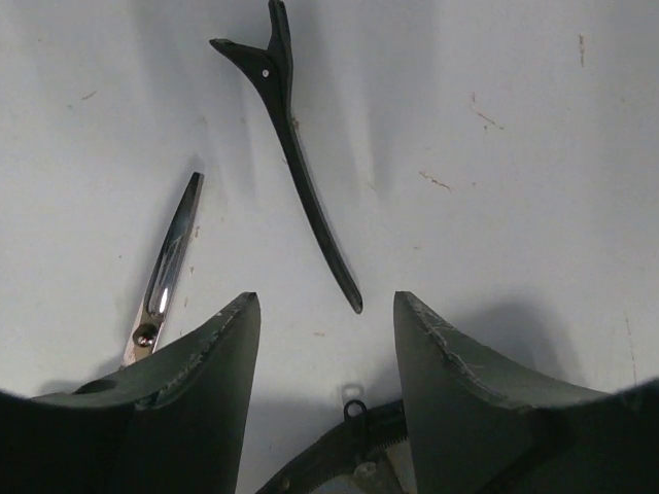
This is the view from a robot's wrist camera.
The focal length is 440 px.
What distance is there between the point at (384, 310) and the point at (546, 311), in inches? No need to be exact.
3
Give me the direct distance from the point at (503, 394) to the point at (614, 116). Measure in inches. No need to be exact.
6
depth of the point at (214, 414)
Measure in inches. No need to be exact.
4
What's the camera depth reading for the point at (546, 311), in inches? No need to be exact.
7
